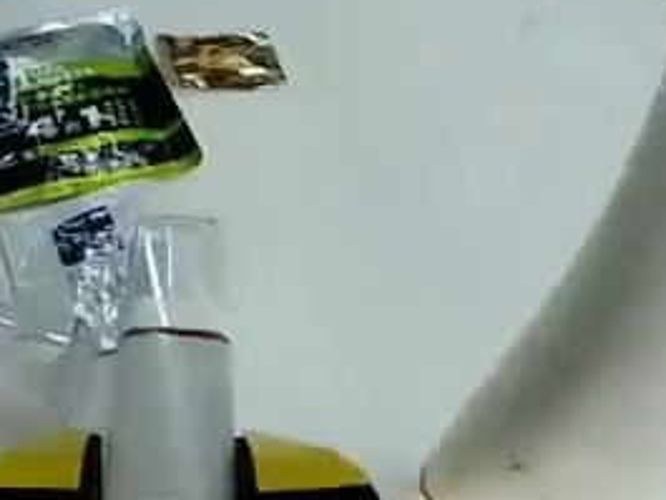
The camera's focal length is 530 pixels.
If I'm looking through this camera, how far away is the frosted bottle at (169, 471)? -> 4 inches
Guess how far the spot at pixel (461, 327) is from the lens. -> 7 inches
How far away does the spot at pixel (287, 425) sit from the point where this was shot? -> 6 inches
How much further away from here is the spot at pixel (476, 219) than the spot at pixel (300, 358)? -> 2 inches
Say the depth of the spot at pixel (136, 81). -> 9 inches
